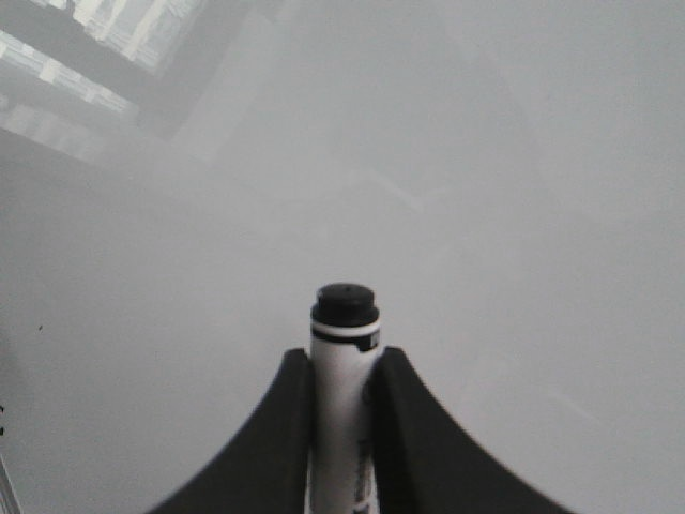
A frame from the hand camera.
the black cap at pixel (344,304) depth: 11.0 centimetres
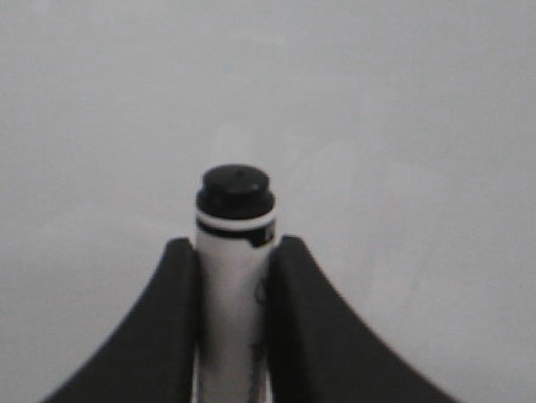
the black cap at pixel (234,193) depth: 11.2 centimetres
